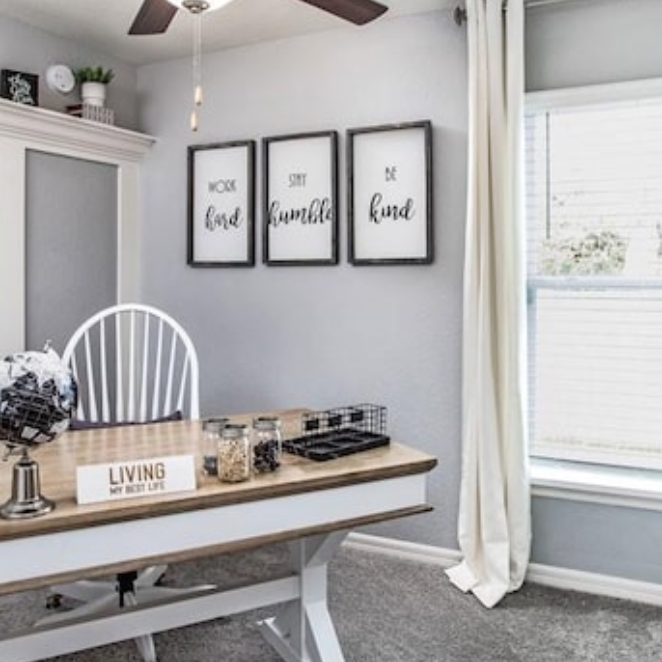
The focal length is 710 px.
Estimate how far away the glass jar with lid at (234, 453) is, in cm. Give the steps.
Endpoints: (234, 423), (234, 483)
Physical span ≈ 14.2 cm
Span in pixels = 483 − 423 = 60 px
Distance = focal length × physical span / span in pixels = 710 × 14.2 / 60 = 168.0 cm
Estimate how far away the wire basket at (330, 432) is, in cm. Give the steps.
Endpoints: (282, 442), (387, 426)
Physical span ≈ 30.6 cm
Span in pixels = √((387 − 282)² + (442 − 426)²) = 106 px
Distance = focal length × physical span / span in pixels = 710 × 30.6 / 106 = 205.0 cm
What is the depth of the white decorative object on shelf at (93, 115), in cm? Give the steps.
Endpoints: (66, 106), (114, 118)
Physical span ≈ 23.6 cm
Span in pixels = √((114 − 66)² + (118 − 106)²) = 49 px
Distance = focal length × physical span / span in pixels = 710 × 23.6 / 49 = 342.0 cm
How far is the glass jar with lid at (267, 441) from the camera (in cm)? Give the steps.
Endpoints: (265, 416), (267, 473)
Physical span ≈ 14.1 cm
Span in pixels = √((267 − 265)² + (473 − 416)²) = 57 px
Distance = focal length × physical span / span in pixels = 710 × 14.1 / 57 = 175.6 cm
